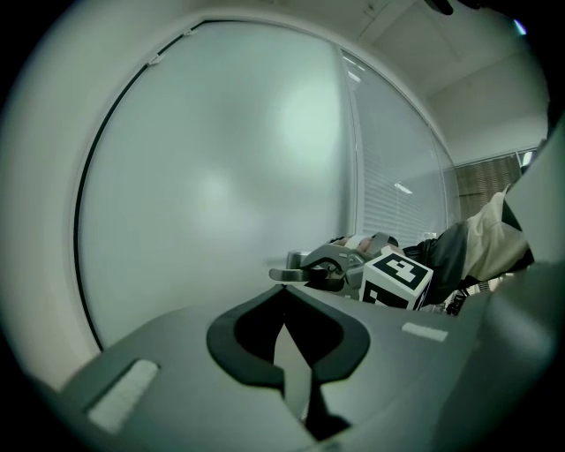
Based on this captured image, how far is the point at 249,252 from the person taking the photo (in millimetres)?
295

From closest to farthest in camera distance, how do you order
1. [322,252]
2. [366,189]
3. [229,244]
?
[322,252] → [229,244] → [366,189]

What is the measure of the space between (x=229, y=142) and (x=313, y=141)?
0.757 feet

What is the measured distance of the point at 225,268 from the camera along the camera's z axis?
0.922 ft

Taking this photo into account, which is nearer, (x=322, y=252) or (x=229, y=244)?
(x=322, y=252)

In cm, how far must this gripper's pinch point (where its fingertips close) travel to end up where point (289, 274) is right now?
13.1

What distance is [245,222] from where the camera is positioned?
29.3 cm

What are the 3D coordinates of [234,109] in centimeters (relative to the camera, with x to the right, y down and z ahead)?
(-13.2, -31.0, 28.0)

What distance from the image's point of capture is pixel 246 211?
0.29m

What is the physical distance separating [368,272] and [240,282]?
26.8 centimetres

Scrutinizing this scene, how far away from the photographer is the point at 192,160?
0.844ft

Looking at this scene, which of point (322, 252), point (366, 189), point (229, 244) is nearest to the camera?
point (322, 252)

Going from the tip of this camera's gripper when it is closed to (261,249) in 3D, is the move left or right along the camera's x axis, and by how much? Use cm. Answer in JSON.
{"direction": "left", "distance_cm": 5.8}

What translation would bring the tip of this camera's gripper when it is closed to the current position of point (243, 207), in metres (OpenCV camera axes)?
(-0.099, -0.093, 0.181)

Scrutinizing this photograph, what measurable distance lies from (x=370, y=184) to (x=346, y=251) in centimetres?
33.3

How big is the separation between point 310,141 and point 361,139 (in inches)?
8.05

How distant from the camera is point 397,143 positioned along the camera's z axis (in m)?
0.46

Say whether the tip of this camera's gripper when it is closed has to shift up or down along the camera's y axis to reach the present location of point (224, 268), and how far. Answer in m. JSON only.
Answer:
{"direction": "down", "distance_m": 0.047}

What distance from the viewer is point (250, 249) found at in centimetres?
29.6

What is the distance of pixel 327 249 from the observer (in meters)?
0.20

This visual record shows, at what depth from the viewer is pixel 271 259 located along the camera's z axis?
1.012 feet

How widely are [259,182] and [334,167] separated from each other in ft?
0.73

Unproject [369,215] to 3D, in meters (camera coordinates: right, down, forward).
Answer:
(0.271, -0.028, 0.377)

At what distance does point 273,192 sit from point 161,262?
0.32 metres

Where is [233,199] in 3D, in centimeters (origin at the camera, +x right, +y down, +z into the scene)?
(-11.2, -5.6, 28.5)

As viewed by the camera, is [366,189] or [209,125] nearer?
[209,125]

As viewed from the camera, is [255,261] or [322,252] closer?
[322,252]
